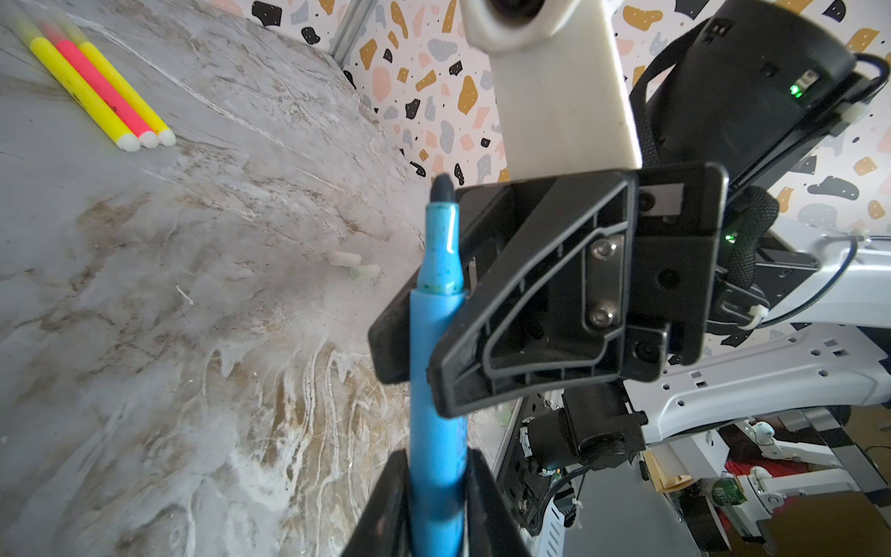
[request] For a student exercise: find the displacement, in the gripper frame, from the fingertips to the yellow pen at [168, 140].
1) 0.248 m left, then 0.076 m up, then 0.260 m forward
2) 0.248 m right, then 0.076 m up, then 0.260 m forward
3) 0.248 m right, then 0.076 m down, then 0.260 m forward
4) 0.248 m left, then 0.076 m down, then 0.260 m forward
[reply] 1
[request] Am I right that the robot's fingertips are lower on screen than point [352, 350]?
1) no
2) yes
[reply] 2
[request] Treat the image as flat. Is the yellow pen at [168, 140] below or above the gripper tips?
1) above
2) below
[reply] 1
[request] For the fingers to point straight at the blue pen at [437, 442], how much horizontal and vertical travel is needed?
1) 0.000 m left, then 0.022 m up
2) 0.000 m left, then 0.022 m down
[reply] 1
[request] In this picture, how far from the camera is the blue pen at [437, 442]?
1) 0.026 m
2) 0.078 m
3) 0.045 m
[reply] 2
